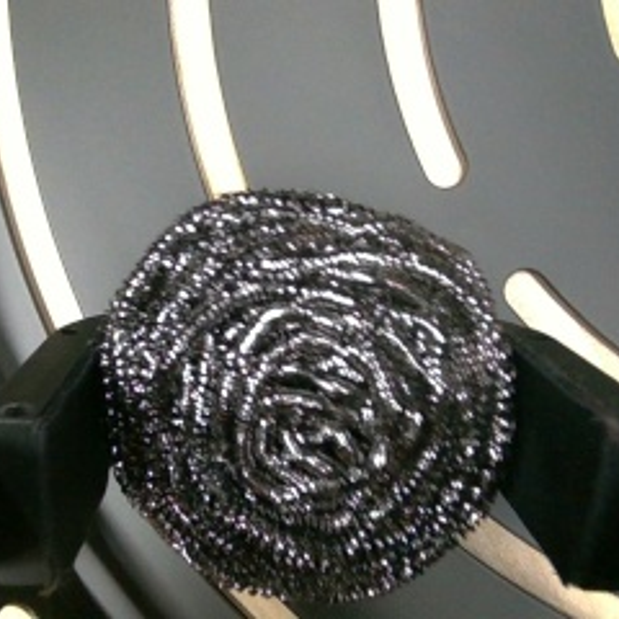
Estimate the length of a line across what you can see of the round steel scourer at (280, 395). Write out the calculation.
Actual size ~ 4.9 cm
Edges: (109, 395), (509, 395)
Size in the image = 509 - 109 = 400 px
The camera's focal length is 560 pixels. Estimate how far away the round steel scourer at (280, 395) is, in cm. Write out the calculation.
Distance from the camera = focal length * actual size / size in the image = 560 * 4.9 / 400 = 6.9 cm
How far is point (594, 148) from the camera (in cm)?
10.9
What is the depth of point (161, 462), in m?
0.07
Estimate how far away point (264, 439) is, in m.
0.06
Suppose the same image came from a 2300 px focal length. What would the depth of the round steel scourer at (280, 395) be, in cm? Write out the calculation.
Distance from the camera = focal length * actual size / size in the image = 2300 * 4.9 / 400 = 28.2 cm
